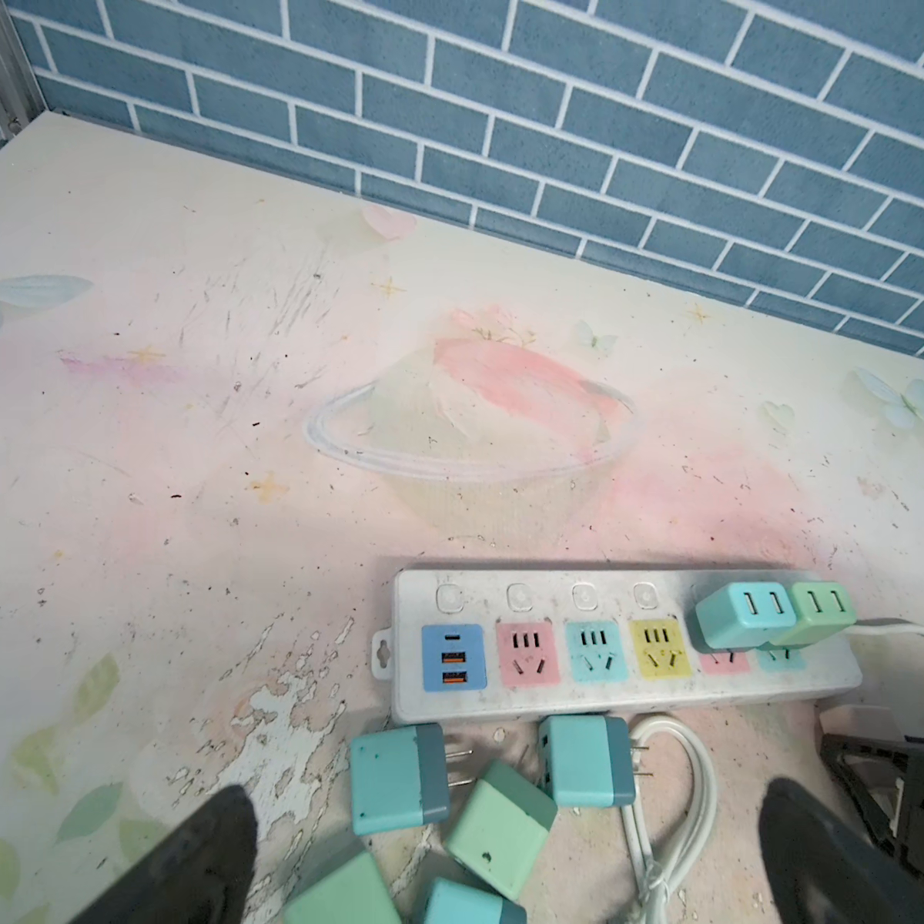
Q: With the teal plug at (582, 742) as the goal, is the required motion of the teal charger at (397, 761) to the left or to the right in the image?
A. left
B. right
A: B
Q: Does the distance from the fingertips to the white power strip, in a straight line, come to more than 500mm?
A. No
B. Yes
A: A
